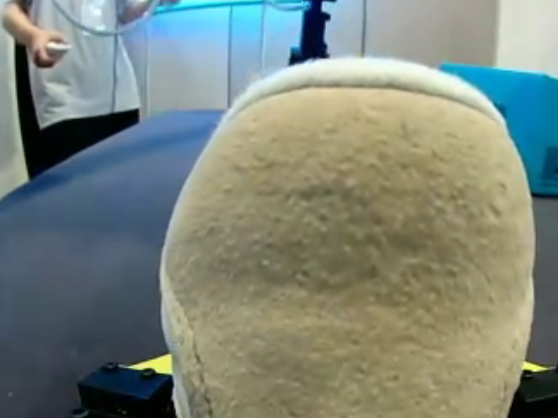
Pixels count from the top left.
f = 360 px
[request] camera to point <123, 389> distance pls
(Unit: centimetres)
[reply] ~7 centimetres
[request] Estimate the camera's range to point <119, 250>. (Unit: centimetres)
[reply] ~25 centimetres
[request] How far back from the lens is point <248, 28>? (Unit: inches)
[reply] ~69 inches
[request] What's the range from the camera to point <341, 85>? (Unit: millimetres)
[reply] ~56 millimetres
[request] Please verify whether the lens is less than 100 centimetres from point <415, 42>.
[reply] no
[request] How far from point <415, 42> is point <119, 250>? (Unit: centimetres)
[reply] ~177 centimetres
